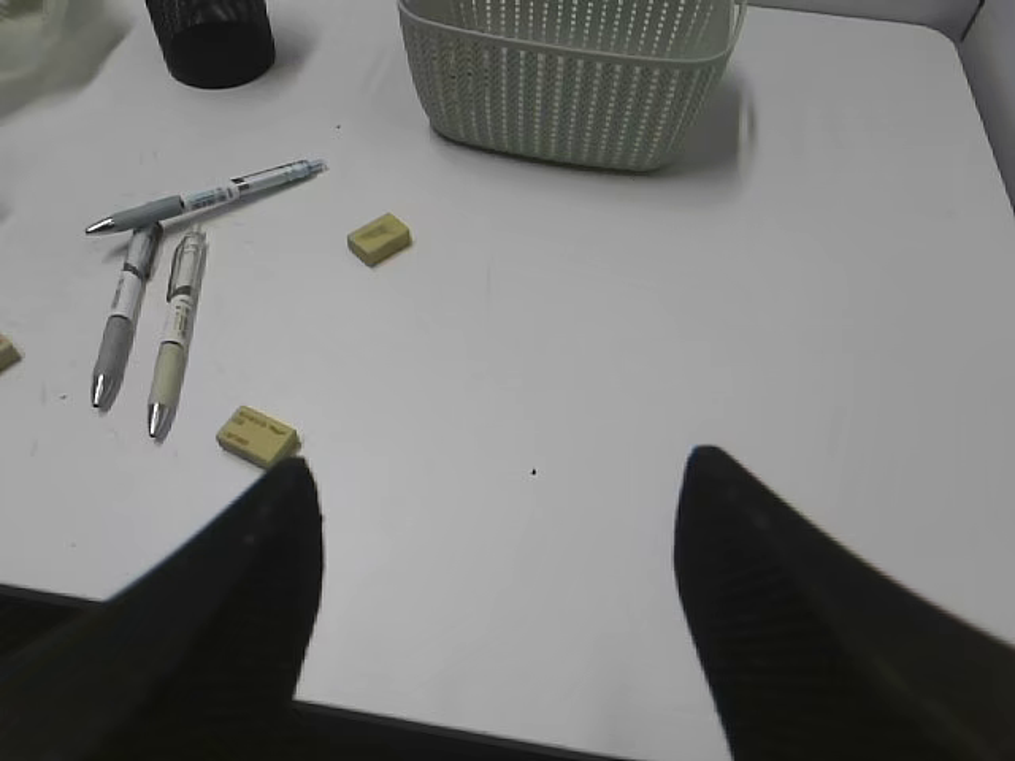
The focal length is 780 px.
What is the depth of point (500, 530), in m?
0.355
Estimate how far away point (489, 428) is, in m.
0.388
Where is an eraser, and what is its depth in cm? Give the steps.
Position in the image: (256, 436)
Edges: (248, 461), (269, 418)
Apparent span = sqrt((269 - 248)^2 + (461 - 418)^2) = 48 px
Physical span: about 2.2 cm
Depth = focal length * physical span / apparent span = 780 * 2.2 / 48 = 35.8 cm
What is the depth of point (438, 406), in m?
0.395
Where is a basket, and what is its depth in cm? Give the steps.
Position in the image: (590, 83)
Edges: (416, 85), (714, 85)
Apparent span = 714 - 416 = 298 px
Physical span: about 18.3 cm
Depth = focal length * physical span / apparent span = 780 * 18.3 / 298 = 47.9 cm
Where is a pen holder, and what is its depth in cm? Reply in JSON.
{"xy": [216, 43], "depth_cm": 53.1}
